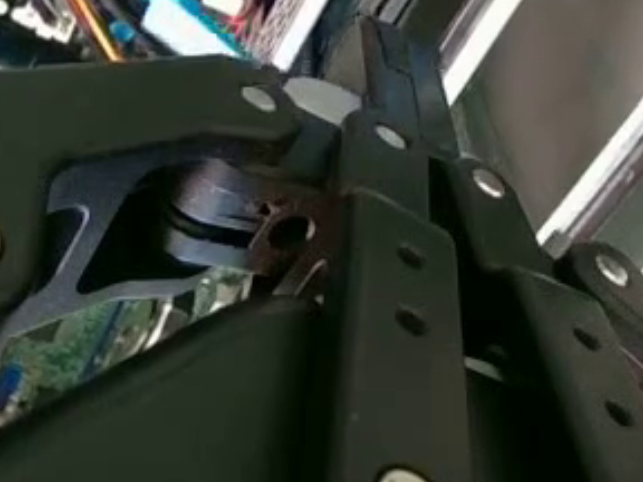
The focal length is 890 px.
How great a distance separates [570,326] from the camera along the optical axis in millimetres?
96

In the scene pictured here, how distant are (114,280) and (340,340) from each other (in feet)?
0.131

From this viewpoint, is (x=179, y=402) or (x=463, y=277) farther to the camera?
(x=463, y=277)

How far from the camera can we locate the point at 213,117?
0.105m

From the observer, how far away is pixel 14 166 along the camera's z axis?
81 millimetres

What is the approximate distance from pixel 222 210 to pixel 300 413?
4.3cm

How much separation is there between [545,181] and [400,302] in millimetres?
203

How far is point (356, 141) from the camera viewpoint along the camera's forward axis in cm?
12.2

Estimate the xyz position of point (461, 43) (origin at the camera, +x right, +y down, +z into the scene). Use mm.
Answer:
(34, -48, 209)

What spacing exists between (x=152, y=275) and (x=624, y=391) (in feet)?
0.186

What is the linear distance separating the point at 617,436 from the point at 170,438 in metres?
0.041

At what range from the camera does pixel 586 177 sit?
0.712 ft

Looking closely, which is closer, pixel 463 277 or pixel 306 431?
pixel 306 431

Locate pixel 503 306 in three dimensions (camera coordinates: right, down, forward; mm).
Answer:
(21, 7, 103)

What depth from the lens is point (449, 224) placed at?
0.120 m

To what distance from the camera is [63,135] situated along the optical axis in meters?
0.088

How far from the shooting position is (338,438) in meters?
0.069

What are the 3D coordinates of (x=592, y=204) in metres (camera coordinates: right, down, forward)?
(0.067, -0.009, 0.219)

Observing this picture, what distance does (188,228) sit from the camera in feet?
0.368

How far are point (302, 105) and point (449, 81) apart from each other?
0.313 ft
